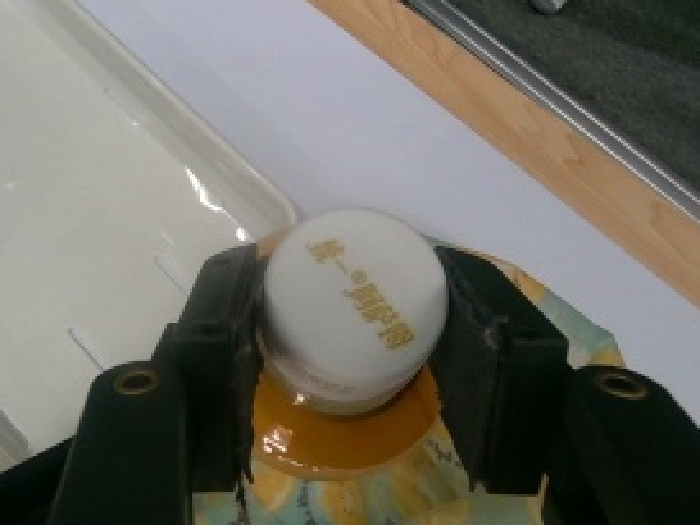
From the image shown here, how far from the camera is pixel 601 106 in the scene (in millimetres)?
1246

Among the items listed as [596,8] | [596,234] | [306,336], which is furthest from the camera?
[596,8]

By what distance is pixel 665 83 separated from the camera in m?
1.302

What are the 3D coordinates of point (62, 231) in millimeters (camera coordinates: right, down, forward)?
(-173, -19, 318)

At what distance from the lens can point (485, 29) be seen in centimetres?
127.2

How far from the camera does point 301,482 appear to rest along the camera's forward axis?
11.57 inches

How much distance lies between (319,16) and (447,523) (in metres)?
0.346

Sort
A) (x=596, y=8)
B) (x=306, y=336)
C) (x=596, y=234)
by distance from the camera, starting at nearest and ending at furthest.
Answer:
1. (x=306, y=336)
2. (x=596, y=234)
3. (x=596, y=8)

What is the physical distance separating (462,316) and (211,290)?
1.54 inches

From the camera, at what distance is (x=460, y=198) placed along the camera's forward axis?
1.244 ft

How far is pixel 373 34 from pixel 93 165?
240 mm

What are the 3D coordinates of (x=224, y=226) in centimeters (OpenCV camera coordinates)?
(-7.8, -2.2, 33.9)

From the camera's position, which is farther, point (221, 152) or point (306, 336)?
point (221, 152)

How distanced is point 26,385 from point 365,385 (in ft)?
0.894

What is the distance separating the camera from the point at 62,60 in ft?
1.175

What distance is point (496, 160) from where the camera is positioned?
395 mm

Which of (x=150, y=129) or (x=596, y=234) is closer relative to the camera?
(x=150, y=129)

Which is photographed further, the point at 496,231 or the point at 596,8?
the point at 596,8

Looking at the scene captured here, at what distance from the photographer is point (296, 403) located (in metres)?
0.105

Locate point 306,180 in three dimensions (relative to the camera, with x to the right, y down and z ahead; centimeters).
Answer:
(-2.9, -5.3, 36.3)

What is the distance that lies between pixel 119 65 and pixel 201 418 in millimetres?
328

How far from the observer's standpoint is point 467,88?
17.33 inches

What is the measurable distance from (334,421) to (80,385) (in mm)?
238
